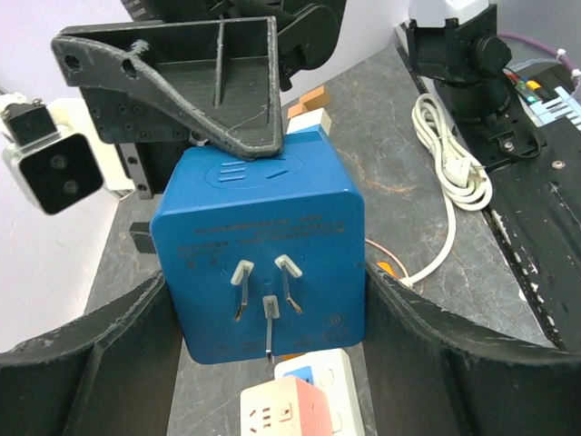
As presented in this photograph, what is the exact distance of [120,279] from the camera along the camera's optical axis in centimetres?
74.4

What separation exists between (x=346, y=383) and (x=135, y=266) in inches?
20.16

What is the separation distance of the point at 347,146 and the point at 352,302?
512mm

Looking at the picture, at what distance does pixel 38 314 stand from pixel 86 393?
764mm

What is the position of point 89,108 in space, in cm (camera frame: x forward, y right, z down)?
(20.0, -10.5, -5.7)

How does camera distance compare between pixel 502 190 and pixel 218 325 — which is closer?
pixel 218 325

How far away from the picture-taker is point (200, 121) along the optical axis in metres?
0.142

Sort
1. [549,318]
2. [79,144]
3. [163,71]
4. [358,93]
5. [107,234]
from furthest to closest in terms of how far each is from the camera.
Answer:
[107,234] > [358,93] > [549,318] > [79,144] > [163,71]

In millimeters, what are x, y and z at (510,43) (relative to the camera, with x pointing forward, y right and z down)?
(551, 305, -243)

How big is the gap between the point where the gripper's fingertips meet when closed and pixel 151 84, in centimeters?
8.8

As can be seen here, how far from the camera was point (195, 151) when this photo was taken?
147 millimetres

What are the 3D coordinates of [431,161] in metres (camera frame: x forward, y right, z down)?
(0.509, 0.181, -0.073)

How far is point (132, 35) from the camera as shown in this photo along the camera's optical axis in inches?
6.80

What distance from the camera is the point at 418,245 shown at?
1.476ft

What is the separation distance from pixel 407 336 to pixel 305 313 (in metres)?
0.039

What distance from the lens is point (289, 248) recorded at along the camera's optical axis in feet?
0.367

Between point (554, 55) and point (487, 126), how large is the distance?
0.135 m

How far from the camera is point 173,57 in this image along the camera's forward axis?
0.179 meters

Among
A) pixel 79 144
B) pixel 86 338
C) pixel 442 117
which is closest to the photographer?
pixel 86 338

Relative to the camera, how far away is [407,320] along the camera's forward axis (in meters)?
0.091

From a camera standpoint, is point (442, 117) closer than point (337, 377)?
No

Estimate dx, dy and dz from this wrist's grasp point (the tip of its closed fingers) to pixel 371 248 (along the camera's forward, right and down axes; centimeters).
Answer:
(33.2, 10.5, 1.8)

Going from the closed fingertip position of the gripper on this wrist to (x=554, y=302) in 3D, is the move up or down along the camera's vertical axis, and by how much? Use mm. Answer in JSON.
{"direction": "down", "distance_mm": 55}

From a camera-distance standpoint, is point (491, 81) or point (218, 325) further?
point (491, 81)

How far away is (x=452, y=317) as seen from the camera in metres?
0.092

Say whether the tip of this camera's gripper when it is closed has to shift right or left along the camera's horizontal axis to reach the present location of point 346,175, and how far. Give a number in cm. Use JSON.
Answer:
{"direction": "right", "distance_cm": 2.3}

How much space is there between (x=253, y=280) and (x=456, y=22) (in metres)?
0.381
